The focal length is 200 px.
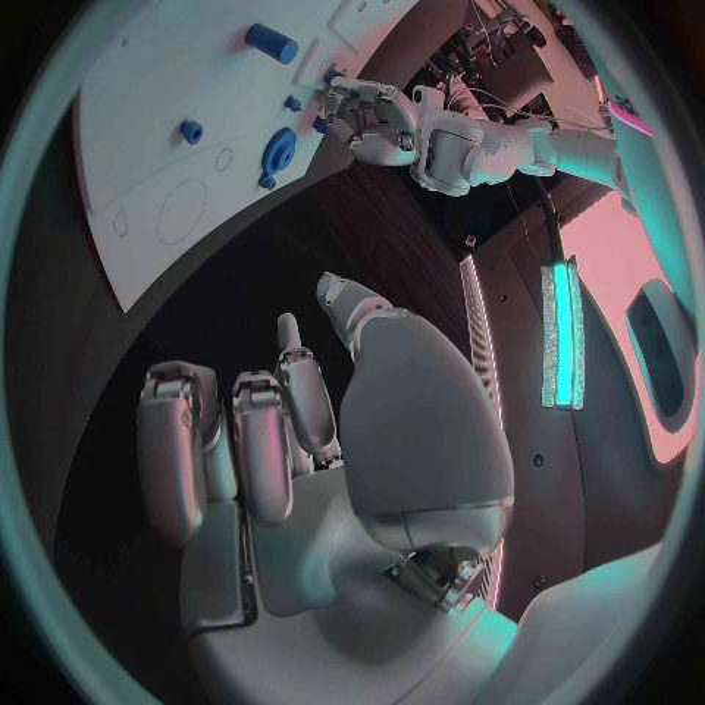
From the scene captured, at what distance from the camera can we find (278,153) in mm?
206

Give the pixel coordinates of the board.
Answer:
(163, 119)

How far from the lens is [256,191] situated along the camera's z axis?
0.247 meters

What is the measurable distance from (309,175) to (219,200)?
0.301 meters

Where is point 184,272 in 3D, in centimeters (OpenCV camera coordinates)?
(-23.5, -9.2, 21.9)

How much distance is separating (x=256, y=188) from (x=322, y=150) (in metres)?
0.218

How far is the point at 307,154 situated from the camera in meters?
0.304

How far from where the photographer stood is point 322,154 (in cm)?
37.7

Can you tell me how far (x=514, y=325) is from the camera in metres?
1.365

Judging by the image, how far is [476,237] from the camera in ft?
7.483

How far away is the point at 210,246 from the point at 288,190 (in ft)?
0.704

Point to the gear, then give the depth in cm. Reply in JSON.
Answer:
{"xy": [281, 152], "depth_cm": 20.6}

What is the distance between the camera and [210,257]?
26.7 centimetres

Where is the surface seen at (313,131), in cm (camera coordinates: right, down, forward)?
(-5.9, -30.6, 25.7)

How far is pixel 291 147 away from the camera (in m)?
0.215
